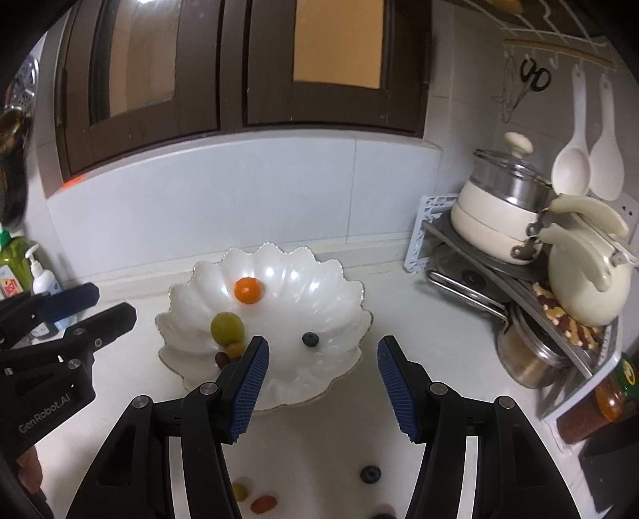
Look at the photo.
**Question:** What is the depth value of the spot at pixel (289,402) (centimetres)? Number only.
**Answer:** 22

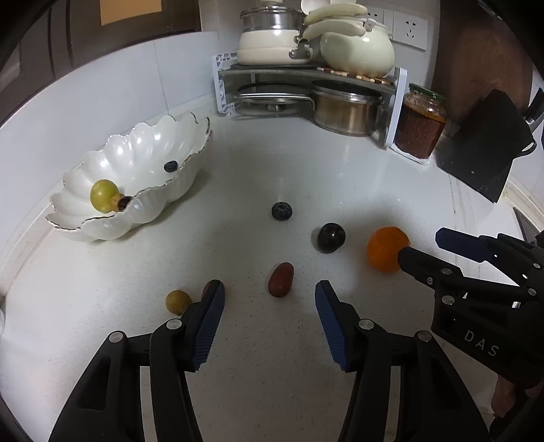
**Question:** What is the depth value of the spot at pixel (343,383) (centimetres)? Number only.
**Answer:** 12

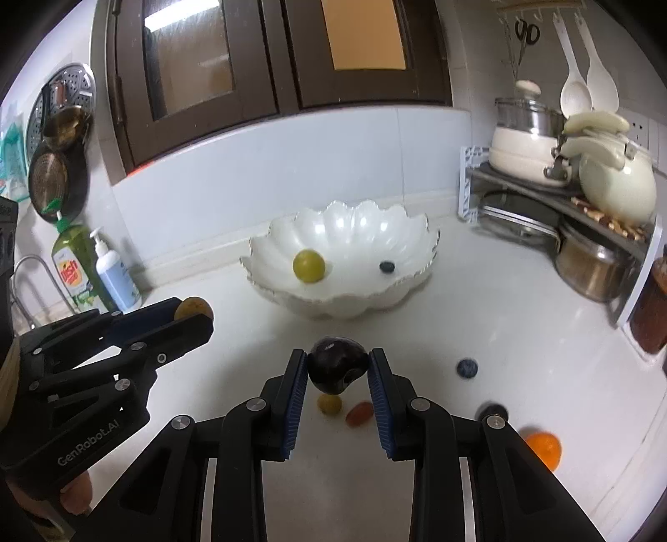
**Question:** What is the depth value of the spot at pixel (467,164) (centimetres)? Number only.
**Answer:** 42

